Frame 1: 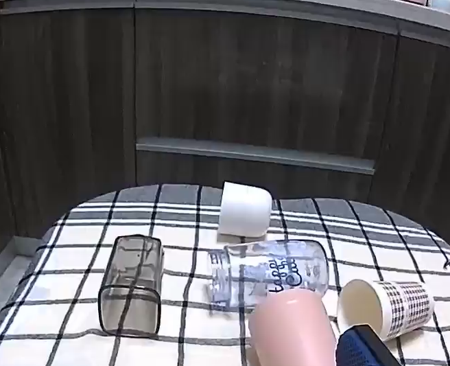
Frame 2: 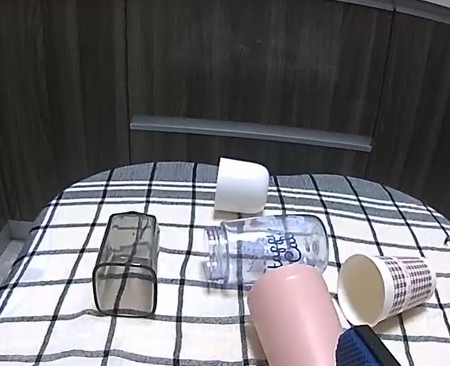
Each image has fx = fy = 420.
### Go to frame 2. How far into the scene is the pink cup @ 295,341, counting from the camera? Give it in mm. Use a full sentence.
In camera coordinates, the pink cup @ 295,341 has a depth of 307 mm.

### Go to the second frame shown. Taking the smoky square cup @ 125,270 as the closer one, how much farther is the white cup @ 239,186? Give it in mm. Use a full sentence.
The extra depth of the white cup @ 239,186 over the smoky square cup @ 125,270 is 166 mm.

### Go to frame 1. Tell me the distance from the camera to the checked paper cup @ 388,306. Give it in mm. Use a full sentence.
Measured from the camera, the checked paper cup @ 388,306 is 374 mm away.

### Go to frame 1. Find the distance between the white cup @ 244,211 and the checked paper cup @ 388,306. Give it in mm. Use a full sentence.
As the crow flies, the white cup @ 244,211 to the checked paper cup @ 388,306 is 225 mm.

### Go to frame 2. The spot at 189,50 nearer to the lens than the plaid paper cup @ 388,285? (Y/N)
N.

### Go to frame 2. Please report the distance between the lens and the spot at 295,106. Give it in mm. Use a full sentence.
The spot at 295,106 has a depth from the camera of 968 mm.

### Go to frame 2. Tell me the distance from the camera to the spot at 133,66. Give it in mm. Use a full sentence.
Seen from the camera, the spot at 133,66 lies at a depth of 934 mm.

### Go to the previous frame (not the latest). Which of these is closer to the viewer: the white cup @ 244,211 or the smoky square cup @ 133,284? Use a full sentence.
Between the white cup @ 244,211 and the smoky square cup @ 133,284, the one that comes first in depth is the smoky square cup.

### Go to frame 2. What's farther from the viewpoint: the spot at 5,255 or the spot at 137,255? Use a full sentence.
Out of the spot at 5,255 and the spot at 137,255, the one further from the camera is the spot at 5,255.

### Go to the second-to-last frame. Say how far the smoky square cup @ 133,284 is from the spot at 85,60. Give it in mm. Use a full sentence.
Measured in 3D, the distance from the smoky square cup @ 133,284 to the spot at 85,60 is 719 mm.

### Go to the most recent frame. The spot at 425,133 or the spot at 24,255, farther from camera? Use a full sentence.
Looking at the spot at 425,133 and the spot at 24,255, the one further back is the spot at 425,133.

